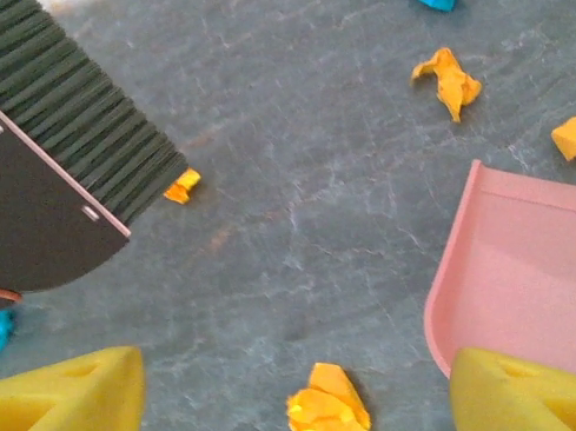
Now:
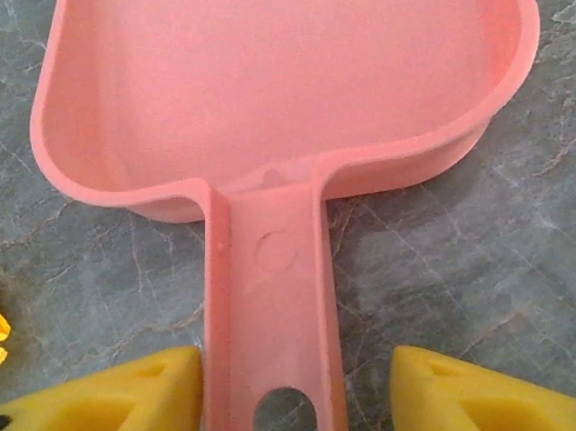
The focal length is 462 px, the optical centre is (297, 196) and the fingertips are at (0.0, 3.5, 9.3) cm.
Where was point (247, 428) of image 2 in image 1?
out of view
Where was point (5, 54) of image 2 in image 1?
[385, 234]
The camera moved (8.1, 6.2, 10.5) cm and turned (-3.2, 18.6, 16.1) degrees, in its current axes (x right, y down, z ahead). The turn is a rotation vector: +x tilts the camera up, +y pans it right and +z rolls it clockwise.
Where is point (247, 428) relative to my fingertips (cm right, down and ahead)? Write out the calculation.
In image 1: out of view, so can't triangulate
Depth ≈ 8.8 cm
Right of the camera = (x - centre x) × depth / focal length = (247 - 297) × 8.8 / 462 = -1.0 cm
Down from the camera = (y - centre y) × depth / focal length = (428 - 196) × 8.8 / 462 = 4.4 cm
From the fingertips = (right, down, depth) - fingertips = (-1.0, 4.4, 8.8) - (0.0, 3.5, 9.3) = (-1.0, 0.9, -0.5) cm
Between the fingers? yes
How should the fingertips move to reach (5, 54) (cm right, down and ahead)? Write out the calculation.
In image 1: (385, 234)
Lens distortion: small
Corrected for the turn = (385, 234) rotated by (3.2, -18.6, -16.1) degrees = (239, 203)
Shift in x = 239 - 5 = 234 px
Pixels from centre = 239 - 297 = -58 px
Depth = (focal length × move right - pixels from centre × move ahead) / shift = (462 × 8.1 - (-58) × 10.5) / 234 = (3742.2 - (-609)) / 234 = 4351.2 / 234 = 18.6 cm
Right of the camera ≈ -11.9 cm
Down from the camera ≈ -5.8 cm
From the fingertips = (right, down, depth) - fingertips = (-11.9, -5.8, 18.6) - (0.0, 3.5, 9.3) = (-11.9, -9.3, 9.3) cm
Between the fingers? no
